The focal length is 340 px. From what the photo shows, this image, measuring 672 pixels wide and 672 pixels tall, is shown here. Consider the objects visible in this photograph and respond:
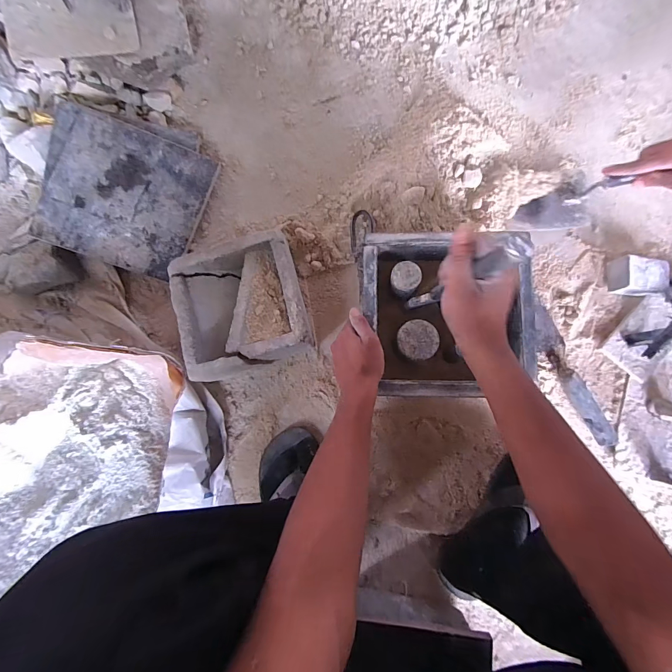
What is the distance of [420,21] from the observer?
667 millimetres

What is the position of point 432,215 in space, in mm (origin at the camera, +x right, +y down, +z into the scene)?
(170, -213, 607)

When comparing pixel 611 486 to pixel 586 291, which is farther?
pixel 586 291

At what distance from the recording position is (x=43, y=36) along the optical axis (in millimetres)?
586

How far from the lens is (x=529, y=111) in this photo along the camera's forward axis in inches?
25.68

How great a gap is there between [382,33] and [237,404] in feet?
2.51

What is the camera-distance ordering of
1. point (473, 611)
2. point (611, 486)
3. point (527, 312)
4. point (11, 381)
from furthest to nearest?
point (11, 381) → point (473, 611) → point (527, 312) → point (611, 486)

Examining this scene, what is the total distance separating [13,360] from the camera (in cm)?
63.0

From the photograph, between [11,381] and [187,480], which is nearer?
[187,480]

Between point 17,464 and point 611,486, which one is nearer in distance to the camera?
point 611,486

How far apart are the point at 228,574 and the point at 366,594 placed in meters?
0.41

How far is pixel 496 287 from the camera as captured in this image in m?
0.33

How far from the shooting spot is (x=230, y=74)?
0.69m

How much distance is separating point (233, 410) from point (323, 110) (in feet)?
1.97

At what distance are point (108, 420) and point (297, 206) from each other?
50.3 centimetres

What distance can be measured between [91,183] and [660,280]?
0.98 meters

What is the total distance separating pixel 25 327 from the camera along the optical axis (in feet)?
2.10

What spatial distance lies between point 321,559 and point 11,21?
936mm

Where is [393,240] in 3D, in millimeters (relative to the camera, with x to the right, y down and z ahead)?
(86, -144, 516)

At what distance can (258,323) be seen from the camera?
1.783ft

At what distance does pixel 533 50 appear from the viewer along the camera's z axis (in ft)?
2.16

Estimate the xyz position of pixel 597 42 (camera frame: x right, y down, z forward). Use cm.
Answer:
(49.3, -55.4, 65.0)

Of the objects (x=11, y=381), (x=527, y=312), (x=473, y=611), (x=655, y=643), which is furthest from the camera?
(x=11, y=381)
